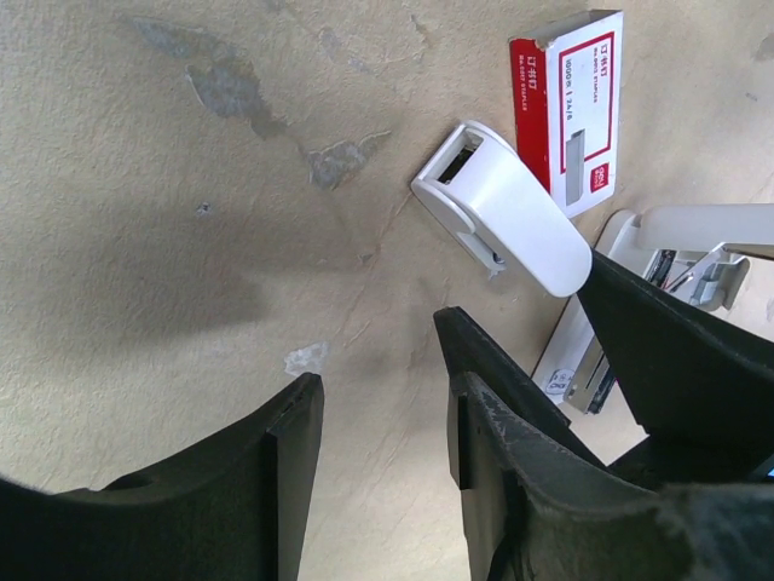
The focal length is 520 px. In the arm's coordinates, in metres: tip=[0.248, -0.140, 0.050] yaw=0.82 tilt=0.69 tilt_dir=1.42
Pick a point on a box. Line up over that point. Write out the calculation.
Box: pixel (566, 57)
Going straight down, the gripper lands at: (327, 322)
Error right in the image ≈ 0.081 m
Error up in the image ≈ 0.083 m
Image right, in the arm's axes = (cos(yaw), sin(yaw)) = (cos(0.82), sin(0.82)) = (0.682, 0.731)
Image up, in the arm's axes = (-sin(yaw), cos(yaw)) = (-0.731, 0.682)
Move = error right × image right + error up × image up = 0.081 × (0.682, 0.731) + 0.083 × (-0.731, 0.682) = (-0.005, 0.116) m
Target = tip + move = (0.248, -0.140) + (-0.005, 0.116) = (0.243, -0.024) m
Length of the move = √((-0.005)² + 0.116²) = 0.116 m
Lined up already (within 0.02 m)? 0.116 ≥ 0.02, so no
